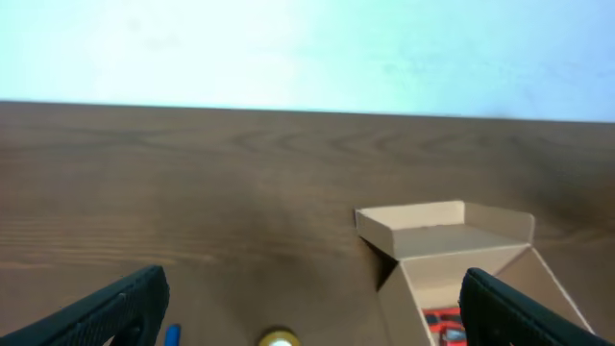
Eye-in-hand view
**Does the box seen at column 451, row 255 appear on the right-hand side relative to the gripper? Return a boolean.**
true

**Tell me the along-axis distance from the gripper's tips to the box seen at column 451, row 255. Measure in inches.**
Still 8.9 in.

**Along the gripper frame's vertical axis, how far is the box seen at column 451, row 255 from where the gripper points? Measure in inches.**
Move the gripper 7.3 in down.

